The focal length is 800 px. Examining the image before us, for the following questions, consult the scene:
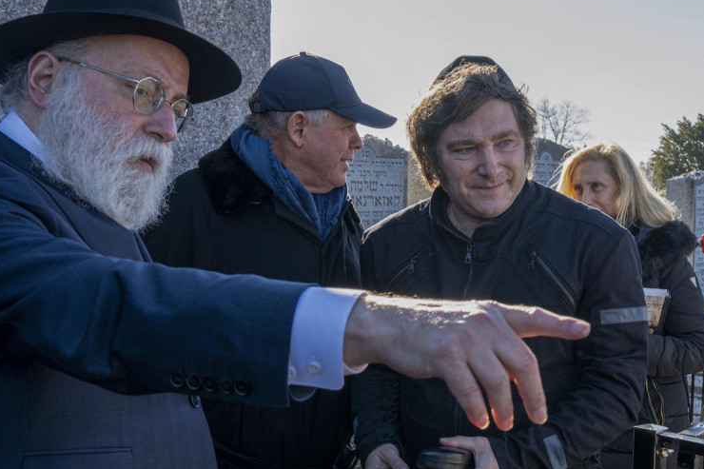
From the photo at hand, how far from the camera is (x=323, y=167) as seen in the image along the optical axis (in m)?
2.67

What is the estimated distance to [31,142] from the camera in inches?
66.0

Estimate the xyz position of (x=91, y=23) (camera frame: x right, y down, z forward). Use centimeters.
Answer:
(-53, -43, 175)

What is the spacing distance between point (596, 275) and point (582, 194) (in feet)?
5.13

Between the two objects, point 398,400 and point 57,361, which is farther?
point 398,400

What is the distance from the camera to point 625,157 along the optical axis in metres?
3.46

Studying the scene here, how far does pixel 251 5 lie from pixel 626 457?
2.41 m

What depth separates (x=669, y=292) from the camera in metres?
3.19

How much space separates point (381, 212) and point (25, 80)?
8726mm

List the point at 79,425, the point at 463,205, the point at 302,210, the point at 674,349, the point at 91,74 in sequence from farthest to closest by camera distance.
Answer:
the point at 674,349 > the point at 302,210 > the point at 463,205 > the point at 91,74 > the point at 79,425

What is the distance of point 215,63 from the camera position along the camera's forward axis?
6.86 ft

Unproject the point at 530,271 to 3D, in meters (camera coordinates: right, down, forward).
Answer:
(0.46, 0.09, 2.00)

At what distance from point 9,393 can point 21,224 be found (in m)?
0.29

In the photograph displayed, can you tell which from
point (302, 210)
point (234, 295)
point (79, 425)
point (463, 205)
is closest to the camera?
point (234, 295)

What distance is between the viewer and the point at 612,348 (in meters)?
1.92

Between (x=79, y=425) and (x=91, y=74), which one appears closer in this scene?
(x=79, y=425)

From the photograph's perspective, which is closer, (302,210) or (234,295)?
(234,295)

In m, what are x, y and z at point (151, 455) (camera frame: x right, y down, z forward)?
(-0.36, 0.41, 1.50)

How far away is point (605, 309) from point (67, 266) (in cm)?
132

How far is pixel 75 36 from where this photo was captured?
69.6 inches

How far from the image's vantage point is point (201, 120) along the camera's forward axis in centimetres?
336

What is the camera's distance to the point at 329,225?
2644mm

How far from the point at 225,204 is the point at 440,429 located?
3.26 ft
